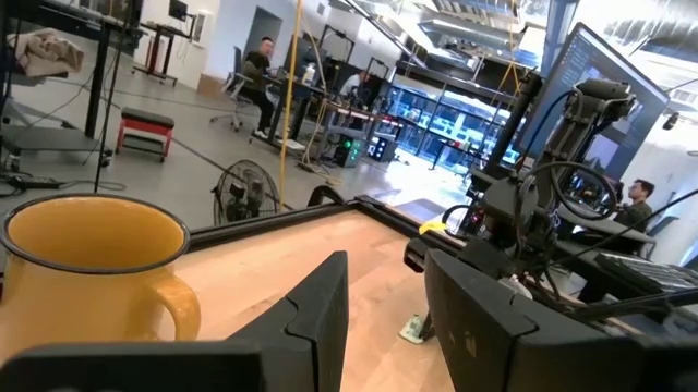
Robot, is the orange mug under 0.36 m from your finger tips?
Yep.
